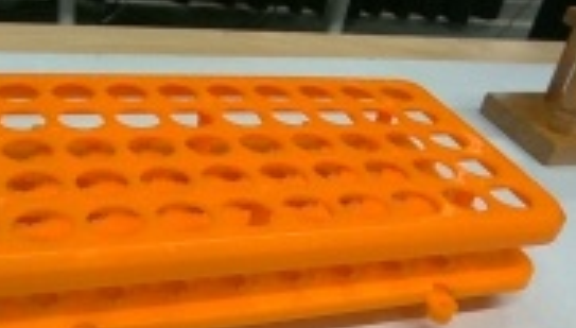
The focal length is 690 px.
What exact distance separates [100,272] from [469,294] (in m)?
0.149

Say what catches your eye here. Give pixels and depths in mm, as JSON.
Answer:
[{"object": "orange rack", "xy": [186, 189], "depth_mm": 239}]

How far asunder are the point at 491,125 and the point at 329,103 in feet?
0.581

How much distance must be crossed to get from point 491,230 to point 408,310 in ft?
0.158

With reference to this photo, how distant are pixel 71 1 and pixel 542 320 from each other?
1.618 metres

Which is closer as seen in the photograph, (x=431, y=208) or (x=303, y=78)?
(x=431, y=208)

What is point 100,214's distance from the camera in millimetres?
219

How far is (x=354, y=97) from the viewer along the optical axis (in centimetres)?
34.7

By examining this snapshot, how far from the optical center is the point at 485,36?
9.089 feet

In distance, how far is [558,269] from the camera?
1.100ft

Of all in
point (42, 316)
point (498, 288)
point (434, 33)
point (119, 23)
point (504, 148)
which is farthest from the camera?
point (434, 33)

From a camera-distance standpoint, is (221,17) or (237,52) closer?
(237,52)

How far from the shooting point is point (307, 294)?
0.806ft

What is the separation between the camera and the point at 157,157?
26.2cm

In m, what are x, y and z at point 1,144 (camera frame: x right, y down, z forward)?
(-0.102, -0.007, 0.238)

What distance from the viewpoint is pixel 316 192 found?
10.00 inches

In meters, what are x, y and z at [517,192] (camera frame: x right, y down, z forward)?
(0.092, 0.012, 0.291)

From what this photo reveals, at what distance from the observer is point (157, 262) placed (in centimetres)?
20.9
